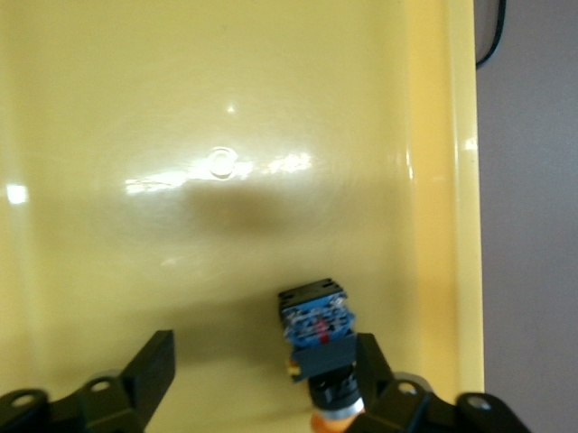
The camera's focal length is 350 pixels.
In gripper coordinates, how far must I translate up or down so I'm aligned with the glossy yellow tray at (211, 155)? Up: 9.0 cm
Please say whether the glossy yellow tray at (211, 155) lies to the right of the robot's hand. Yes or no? No
